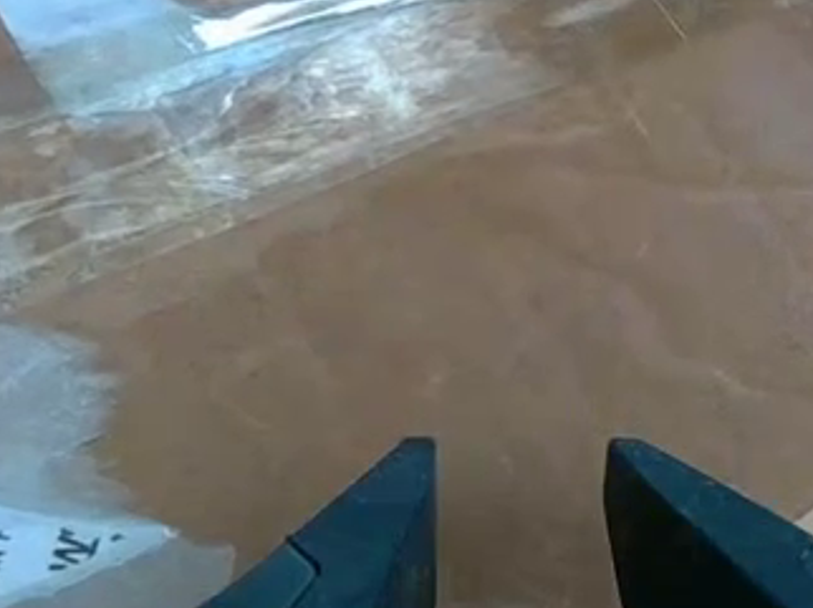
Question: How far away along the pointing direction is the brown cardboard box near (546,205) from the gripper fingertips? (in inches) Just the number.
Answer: 6.4

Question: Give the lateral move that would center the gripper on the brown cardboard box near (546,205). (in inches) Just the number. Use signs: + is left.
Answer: -0.7

